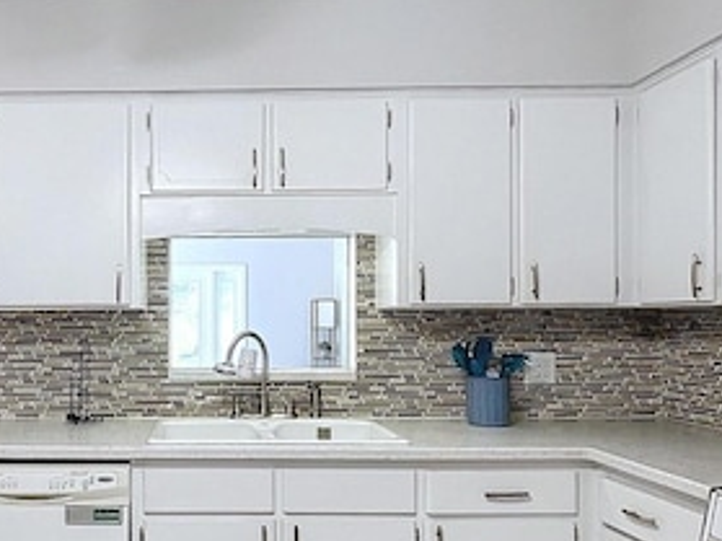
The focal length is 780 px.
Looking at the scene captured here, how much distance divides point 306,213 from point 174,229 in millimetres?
458

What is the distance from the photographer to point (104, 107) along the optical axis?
2.61 meters

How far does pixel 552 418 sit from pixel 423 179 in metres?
1.05

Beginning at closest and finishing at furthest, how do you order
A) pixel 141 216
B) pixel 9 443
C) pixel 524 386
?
pixel 9 443
pixel 141 216
pixel 524 386

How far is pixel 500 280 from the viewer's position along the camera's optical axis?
2.85 m

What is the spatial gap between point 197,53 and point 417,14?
76 cm

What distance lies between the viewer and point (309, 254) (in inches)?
120

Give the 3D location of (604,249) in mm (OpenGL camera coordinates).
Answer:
(792, 61, -2915)

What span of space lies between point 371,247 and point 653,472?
1.28 m

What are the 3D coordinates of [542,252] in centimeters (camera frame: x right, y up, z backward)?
(59, 5, -288)

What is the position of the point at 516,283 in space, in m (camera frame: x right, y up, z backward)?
(0.50, -0.05, -2.86)

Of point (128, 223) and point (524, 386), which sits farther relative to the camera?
point (524, 386)

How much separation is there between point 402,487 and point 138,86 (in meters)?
1.59

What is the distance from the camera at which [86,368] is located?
2.79 meters

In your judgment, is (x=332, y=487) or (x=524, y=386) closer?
(x=332, y=487)

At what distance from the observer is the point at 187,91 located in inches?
105

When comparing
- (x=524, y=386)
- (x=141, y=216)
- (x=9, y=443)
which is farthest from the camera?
(x=524, y=386)

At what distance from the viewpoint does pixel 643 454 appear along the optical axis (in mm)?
2373

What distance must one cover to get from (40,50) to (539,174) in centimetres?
177

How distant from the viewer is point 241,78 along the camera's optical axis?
2680 millimetres

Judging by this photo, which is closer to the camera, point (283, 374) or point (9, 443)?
point (9, 443)

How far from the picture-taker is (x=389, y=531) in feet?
7.84

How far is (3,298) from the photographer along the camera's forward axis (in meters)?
2.51
